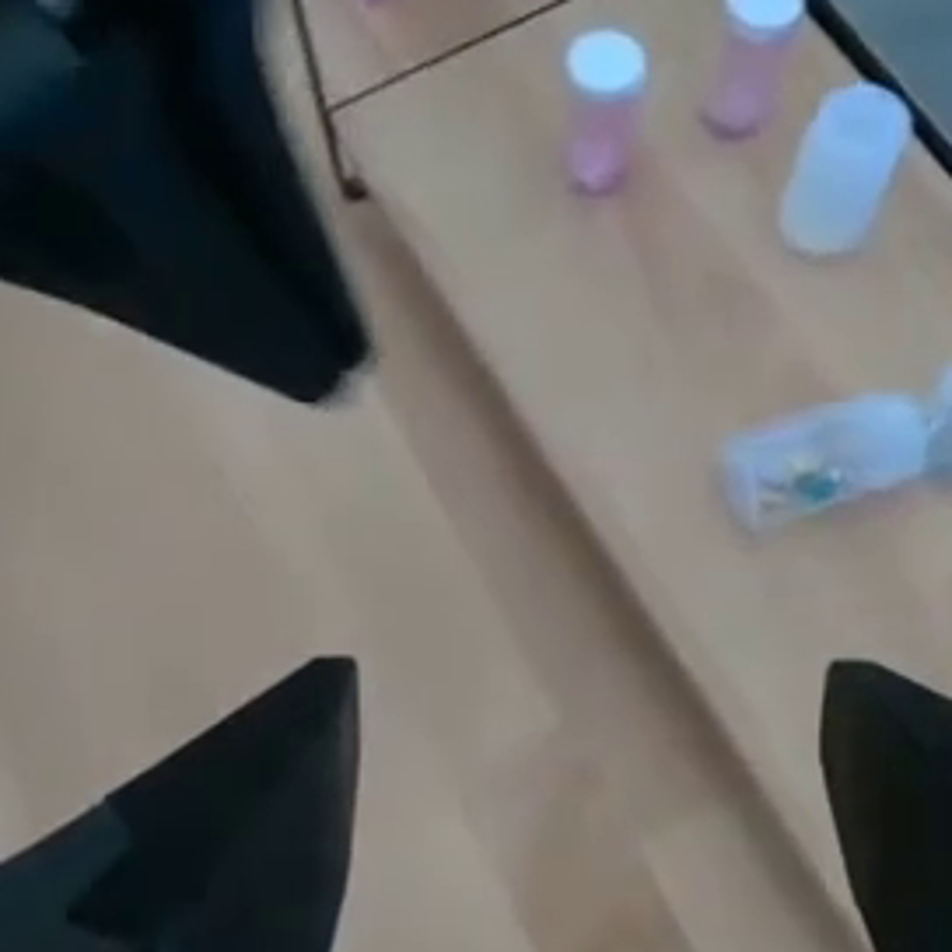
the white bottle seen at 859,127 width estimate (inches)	1.3
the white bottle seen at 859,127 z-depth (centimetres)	37.8
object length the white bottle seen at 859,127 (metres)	0.063
